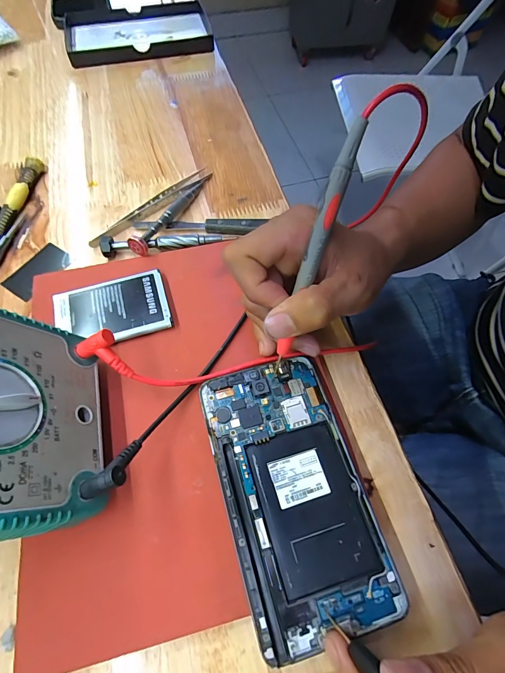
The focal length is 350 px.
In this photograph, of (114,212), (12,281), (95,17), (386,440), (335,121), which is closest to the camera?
(386,440)

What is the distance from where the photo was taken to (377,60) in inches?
79.97

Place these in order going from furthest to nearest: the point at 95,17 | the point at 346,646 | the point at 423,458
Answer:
the point at 95,17, the point at 423,458, the point at 346,646

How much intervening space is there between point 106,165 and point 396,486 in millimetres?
371

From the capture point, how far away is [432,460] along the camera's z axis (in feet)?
1.17

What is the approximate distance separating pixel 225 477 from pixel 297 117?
1912 mm

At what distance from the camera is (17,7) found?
0.50 m

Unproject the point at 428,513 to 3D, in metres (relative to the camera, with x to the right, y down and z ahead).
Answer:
(0.104, 0.105, 0.208)

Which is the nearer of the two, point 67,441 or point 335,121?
point 67,441

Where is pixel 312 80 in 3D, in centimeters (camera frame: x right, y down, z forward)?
(31.5, -133.8, 183.9)

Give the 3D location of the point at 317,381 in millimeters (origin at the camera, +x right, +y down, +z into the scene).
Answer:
(43, 29, 233)

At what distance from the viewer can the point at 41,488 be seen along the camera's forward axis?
0.522 feet

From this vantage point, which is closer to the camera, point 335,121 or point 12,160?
point 12,160

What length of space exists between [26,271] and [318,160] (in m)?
1.55

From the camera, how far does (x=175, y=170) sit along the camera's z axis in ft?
1.14

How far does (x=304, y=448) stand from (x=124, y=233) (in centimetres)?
23.3

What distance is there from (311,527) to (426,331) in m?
0.33

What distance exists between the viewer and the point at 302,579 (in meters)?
0.18

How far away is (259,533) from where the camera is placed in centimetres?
19.0

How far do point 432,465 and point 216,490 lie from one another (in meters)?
0.25

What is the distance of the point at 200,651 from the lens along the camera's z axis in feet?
0.58

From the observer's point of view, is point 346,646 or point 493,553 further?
point 493,553

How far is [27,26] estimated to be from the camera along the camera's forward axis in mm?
481
